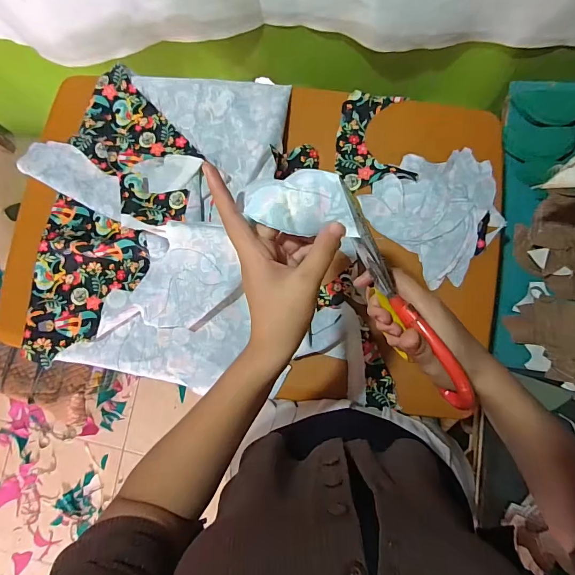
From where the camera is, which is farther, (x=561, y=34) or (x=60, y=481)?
(x=60, y=481)

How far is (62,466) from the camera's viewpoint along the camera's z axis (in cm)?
125.7

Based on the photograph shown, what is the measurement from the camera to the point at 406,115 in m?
0.607

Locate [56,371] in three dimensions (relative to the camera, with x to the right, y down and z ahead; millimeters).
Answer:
(-623, 227, 1035)

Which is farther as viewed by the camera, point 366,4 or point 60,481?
point 60,481

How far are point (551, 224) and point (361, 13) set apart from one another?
1.548 feet

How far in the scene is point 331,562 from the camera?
0.216 m

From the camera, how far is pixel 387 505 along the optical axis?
260 mm

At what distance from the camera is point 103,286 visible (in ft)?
1.962

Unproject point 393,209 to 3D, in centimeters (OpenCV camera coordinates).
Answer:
(16.0, -11.8, 57.7)

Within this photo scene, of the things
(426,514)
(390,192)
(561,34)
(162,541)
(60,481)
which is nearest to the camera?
(426,514)

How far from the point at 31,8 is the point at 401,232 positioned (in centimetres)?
72.0

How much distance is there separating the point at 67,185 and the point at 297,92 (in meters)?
0.403

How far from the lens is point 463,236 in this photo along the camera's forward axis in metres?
0.559

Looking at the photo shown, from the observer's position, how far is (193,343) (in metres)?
0.564

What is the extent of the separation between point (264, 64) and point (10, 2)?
0.466 m

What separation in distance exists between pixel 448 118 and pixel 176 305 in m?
0.511

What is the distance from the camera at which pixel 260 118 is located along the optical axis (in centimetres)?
59.9

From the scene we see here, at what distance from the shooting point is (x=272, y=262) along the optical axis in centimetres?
27.9

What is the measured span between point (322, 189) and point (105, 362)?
1.520 ft

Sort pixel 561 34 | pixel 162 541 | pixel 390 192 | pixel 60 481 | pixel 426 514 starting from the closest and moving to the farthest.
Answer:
pixel 426 514 → pixel 162 541 → pixel 390 192 → pixel 561 34 → pixel 60 481

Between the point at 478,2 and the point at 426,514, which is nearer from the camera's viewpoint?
the point at 426,514

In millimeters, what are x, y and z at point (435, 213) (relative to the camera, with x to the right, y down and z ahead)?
(216, -108, 559)
